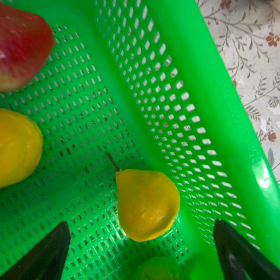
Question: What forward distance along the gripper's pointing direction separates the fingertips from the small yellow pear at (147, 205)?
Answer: 0.024 m.

